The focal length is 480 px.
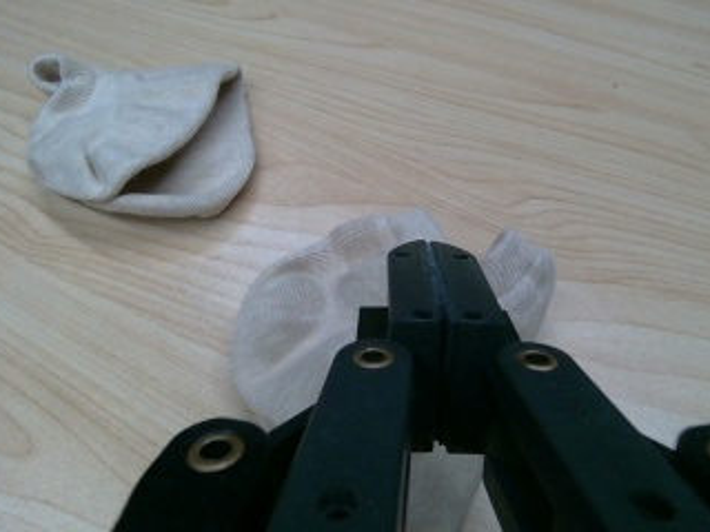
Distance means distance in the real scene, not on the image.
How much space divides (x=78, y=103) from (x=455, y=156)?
0.508 feet

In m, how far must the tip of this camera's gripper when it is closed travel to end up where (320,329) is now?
0.042

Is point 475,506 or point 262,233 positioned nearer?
point 475,506

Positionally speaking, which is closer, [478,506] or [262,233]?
[478,506]

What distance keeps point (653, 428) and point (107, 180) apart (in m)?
0.192

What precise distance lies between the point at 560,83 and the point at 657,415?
0.166 metres

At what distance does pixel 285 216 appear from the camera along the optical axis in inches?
7.36

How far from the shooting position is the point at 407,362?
0.068 meters

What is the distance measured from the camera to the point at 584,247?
17.6 centimetres

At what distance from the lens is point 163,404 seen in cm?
14.7

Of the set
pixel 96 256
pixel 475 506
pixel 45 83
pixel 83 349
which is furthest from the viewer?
pixel 45 83

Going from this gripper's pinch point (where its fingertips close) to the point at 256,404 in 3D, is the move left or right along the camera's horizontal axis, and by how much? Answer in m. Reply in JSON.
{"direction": "left", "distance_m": 0.043}

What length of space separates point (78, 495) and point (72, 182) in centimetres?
10.1

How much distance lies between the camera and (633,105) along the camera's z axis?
22.4 centimetres

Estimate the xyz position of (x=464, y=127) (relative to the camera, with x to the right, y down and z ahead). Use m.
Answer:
(0.050, -0.063, 0.215)

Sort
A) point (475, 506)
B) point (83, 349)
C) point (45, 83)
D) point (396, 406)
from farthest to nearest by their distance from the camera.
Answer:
point (45, 83)
point (83, 349)
point (475, 506)
point (396, 406)

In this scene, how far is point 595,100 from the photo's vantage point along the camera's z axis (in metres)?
0.226

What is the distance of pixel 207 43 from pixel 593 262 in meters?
0.217

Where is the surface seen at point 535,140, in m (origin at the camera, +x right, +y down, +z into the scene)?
(0.081, -0.056, 0.210)

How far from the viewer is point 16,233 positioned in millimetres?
186

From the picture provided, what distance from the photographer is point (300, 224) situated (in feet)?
0.603

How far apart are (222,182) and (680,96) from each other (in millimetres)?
221

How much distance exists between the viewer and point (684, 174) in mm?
198

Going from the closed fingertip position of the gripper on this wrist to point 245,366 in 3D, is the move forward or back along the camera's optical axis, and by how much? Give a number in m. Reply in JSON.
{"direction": "forward", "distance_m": 0.027}

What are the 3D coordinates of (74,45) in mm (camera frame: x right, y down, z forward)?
(-143, -113, 255)

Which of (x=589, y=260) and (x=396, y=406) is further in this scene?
(x=589, y=260)

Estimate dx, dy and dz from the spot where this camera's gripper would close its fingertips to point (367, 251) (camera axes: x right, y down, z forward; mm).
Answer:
(-12, -13, 50)
